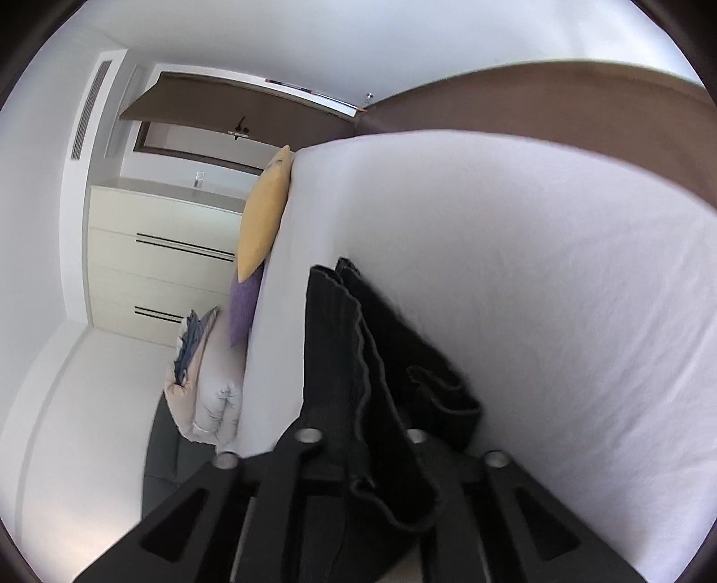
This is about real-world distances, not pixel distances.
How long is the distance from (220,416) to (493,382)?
1388 mm

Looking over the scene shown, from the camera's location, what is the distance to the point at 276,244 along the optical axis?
2.605ft

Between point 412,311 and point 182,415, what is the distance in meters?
1.416

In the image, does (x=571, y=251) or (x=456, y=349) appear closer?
(x=571, y=251)

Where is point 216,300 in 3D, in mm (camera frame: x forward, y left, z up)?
(2569, 1425, 103)

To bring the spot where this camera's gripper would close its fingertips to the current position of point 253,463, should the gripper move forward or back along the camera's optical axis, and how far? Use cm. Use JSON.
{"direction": "back", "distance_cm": 5.9}

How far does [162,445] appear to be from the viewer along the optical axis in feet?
4.834

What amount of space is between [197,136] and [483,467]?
3.446 meters

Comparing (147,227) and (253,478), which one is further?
(147,227)

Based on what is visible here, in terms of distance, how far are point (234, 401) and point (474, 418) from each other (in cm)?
125.7

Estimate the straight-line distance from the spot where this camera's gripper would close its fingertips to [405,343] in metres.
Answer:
0.033

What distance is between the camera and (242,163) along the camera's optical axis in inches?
101.78

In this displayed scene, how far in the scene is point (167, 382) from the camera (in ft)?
3.410

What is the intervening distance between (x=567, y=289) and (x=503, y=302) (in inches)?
1.17

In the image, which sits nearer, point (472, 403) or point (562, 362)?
point (562, 362)

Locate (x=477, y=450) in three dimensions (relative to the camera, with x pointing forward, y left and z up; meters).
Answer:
(0.096, -0.051, -0.059)

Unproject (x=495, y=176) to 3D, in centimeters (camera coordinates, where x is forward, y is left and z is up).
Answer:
(11.0, -6.8, 6.5)

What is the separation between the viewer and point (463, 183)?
130mm

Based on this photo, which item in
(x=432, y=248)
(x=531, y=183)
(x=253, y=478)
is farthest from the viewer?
(x=432, y=248)

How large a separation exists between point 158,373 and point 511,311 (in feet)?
9.983

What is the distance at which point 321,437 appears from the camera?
3.18 inches

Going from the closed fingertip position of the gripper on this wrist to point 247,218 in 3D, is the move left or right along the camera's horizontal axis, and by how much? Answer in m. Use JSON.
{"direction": "left", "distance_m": 0.372}

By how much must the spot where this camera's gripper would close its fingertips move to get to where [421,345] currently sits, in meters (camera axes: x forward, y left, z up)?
(0.003, -0.031, 0.019)

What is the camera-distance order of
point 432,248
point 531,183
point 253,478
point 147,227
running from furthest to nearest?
point 147,227, point 432,248, point 531,183, point 253,478

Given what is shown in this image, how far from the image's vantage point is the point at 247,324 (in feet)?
3.780

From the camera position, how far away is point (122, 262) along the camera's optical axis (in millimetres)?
2005

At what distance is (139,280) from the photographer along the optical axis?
7.109 ft
